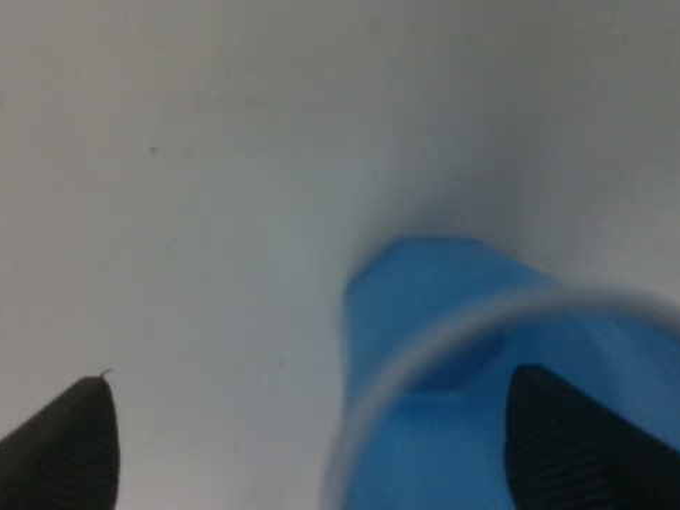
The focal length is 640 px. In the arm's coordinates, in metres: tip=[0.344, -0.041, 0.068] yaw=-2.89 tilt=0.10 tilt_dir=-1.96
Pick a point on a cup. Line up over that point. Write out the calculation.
Cup: at (459, 353)
Where the gripper would land: (296, 304)
Gap right in the picture ≈ 0.045 m
Gap up in the picture ≈ -0.019 m
Picture right, in the arm's axes = (cos(yaw), sin(yaw)) = (cos(-2.89), sin(-2.89)) = (-0.969, -0.249)
Picture up, in the arm's axes = (-sin(yaw), cos(yaw)) = (0.249, -0.969)
Move = gap right * picture right + gap up * picture up = 0.045 * (-0.969, -0.249) + (-0.019) * (0.249, -0.969) = (-0.048, 0.007) m
Target = tip + move = (0.344, -0.041) + (-0.048, 0.007) = (0.296, -0.034) m
Length of the move = sqrt((-0.048)^2 + 0.007^2) = 0.049 m
Already lined up (within 0.02 m)? 0.049 >= 0.02, so no
